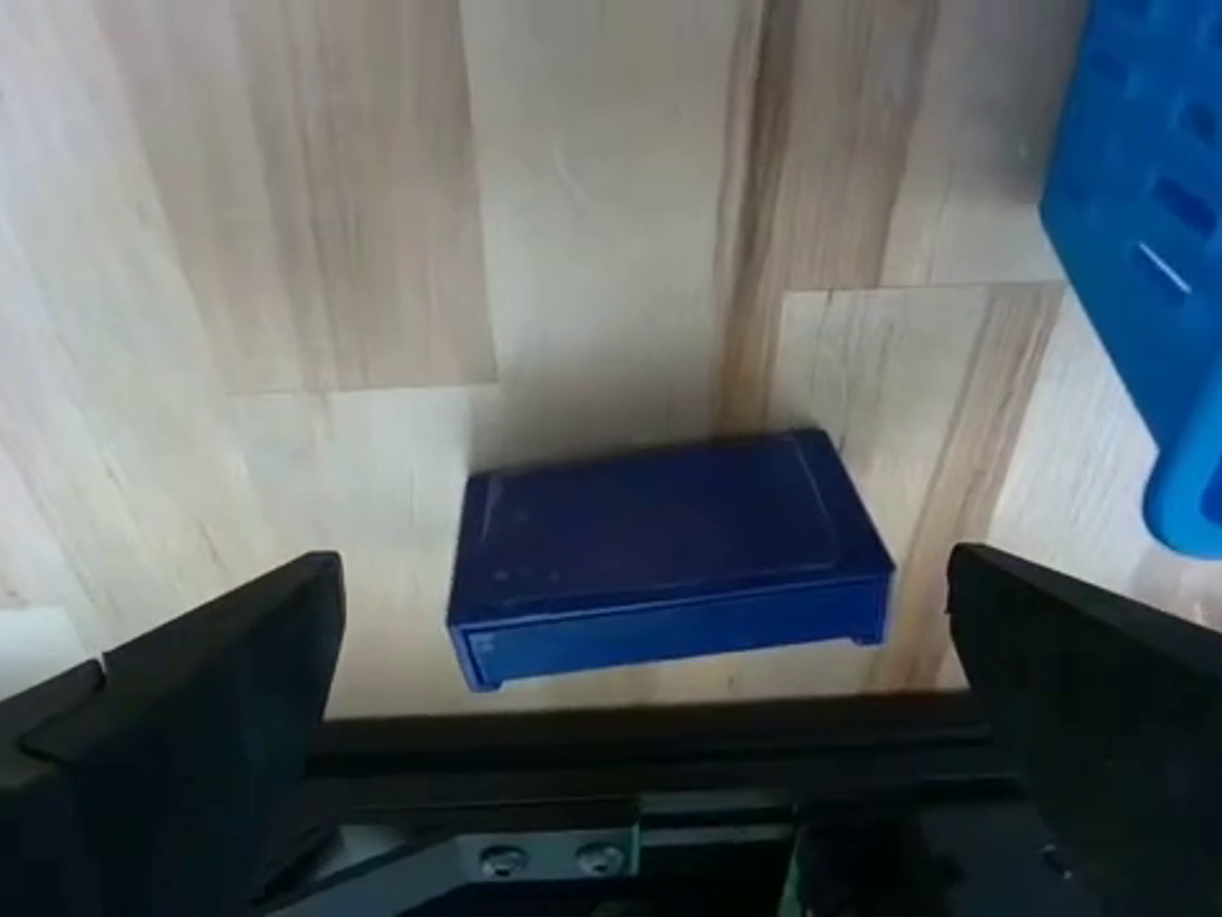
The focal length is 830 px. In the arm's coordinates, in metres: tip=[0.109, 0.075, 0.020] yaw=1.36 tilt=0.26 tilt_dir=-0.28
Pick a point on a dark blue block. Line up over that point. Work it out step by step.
Dark blue block: pixel (668, 554)
Where the gripper would land: (658, 508)
Offset right in the image: about 0.002 m
Offset up in the image: about -0.005 m
Image right, in the arm's axes = (cos(yaw), sin(yaw)) = (cos(1.36), sin(1.36)) = (0.209, 0.978)
Image up, in the arm's axes = (-sin(yaw), cos(yaw)) = (-0.978, 0.209)
Move = offset right * image right + offset up * image up = 0.002 * (0.209, 0.978) + (-0.005) * (-0.978, 0.209) = (0.005, 0.001) m
New position = tip + move = (0.109, 0.075) + (0.005, 0.001) = (0.114, 0.076) m
Distance to move = sqrt(0.005^2 + 0.001^2) = 0.005 m
Lined up already (within 0.02 m)? 0.005 < 0.02, so yes
